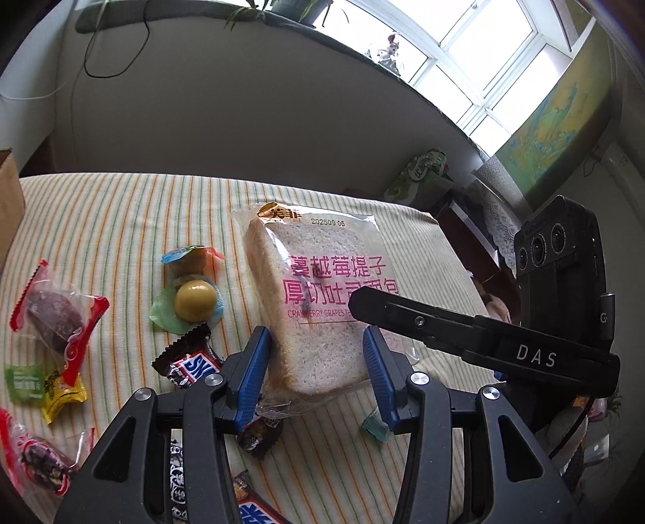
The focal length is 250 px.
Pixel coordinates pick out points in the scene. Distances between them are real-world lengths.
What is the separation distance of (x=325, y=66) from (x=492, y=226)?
103.0 centimetres

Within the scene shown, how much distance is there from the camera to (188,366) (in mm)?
115

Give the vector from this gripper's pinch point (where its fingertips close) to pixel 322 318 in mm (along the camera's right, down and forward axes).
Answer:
(2, -11, -16)

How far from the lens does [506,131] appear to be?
4.315 feet

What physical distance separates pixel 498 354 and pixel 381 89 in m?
0.703

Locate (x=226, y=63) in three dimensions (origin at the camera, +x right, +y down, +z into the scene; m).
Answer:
(-0.193, -0.434, 0.366)

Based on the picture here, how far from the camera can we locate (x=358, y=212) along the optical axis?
309 millimetres

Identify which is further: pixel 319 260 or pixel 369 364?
pixel 319 260

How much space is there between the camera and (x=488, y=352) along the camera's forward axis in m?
0.073

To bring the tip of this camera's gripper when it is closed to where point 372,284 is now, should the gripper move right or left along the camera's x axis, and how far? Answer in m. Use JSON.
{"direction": "right", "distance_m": 0.031}

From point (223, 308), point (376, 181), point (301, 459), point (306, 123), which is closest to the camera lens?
point (301, 459)

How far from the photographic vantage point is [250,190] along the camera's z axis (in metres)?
0.238

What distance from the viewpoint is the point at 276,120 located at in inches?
21.02

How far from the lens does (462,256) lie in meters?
0.786

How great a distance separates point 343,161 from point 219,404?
0.765 metres

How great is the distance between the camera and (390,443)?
5.94 inches

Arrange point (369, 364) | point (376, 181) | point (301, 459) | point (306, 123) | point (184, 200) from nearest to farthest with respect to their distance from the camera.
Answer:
point (369, 364)
point (301, 459)
point (184, 200)
point (306, 123)
point (376, 181)

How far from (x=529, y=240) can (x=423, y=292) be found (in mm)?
159

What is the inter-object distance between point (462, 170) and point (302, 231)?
1111 millimetres

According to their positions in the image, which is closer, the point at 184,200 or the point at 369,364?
the point at 369,364

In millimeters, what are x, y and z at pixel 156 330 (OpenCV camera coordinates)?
(-100, 39, 127)

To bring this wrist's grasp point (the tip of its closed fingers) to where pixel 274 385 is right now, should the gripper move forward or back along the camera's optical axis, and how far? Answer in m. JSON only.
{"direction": "back", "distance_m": 0.029}

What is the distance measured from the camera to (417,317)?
10.1 cm

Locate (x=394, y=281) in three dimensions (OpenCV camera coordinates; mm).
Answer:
(47, 8, 148)

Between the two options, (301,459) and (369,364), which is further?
(301,459)

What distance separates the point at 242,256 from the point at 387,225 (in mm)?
210

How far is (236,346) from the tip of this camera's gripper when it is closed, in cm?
5.8
